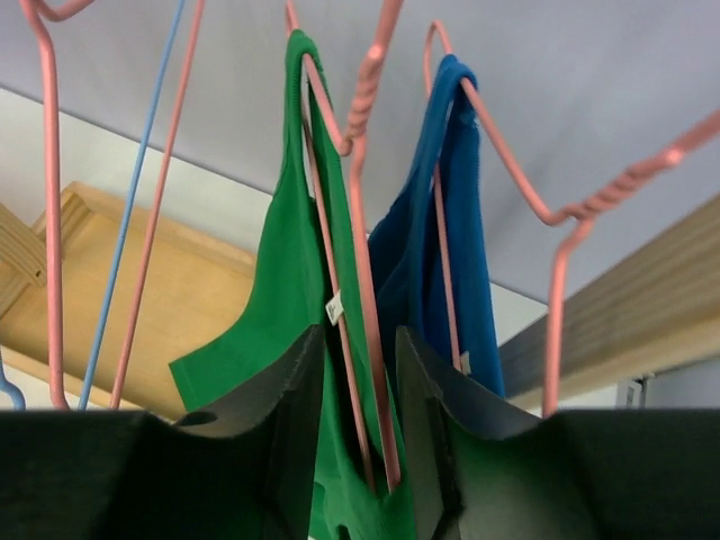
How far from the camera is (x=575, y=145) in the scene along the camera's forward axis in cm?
40.4

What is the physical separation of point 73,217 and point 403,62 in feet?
1.613

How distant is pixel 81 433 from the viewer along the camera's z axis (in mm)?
33

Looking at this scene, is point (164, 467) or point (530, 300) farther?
point (530, 300)

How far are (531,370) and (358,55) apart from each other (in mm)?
322

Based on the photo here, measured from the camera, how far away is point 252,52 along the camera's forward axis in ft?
1.476

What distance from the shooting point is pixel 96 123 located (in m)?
0.693

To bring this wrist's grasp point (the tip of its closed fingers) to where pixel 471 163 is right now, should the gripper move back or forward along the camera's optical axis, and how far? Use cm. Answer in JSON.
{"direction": "forward", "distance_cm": 8.0}

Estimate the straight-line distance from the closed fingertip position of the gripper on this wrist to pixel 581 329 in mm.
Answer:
108

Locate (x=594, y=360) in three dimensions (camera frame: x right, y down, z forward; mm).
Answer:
(93, 35, 177)

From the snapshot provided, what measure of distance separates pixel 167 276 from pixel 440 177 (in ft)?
1.536

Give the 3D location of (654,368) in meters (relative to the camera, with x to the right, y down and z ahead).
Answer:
(0.104, 0.034, 0.157)

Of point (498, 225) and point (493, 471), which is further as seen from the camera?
point (498, 225)

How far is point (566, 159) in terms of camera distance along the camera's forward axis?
1.380ft

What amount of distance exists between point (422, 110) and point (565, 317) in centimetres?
28.9

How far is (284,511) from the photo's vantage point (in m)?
0.071

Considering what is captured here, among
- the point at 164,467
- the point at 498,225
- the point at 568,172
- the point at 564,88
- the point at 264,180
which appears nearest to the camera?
the point at 164,467

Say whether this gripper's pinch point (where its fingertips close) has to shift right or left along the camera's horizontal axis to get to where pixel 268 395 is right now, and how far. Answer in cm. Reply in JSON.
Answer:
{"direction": "left", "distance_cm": 1.7}

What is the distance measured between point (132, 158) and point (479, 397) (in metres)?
0.736

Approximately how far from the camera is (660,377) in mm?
649

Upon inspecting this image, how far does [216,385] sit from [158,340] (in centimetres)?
10.1

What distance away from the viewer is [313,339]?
4.92 inches

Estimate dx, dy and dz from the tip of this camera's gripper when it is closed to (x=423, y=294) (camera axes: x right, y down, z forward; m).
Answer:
(0.039, -0.007, 0.132)

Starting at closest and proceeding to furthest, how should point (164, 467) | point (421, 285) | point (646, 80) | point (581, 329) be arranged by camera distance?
1. point (164, 467)
2. point (581, 329)
3. point (421, 285)
4. point (646, 80)

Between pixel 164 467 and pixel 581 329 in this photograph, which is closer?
pixel 164 467

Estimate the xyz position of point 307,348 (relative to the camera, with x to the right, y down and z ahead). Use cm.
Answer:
(-1.5, 1.9, 11.6)

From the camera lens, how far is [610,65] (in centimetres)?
33.2
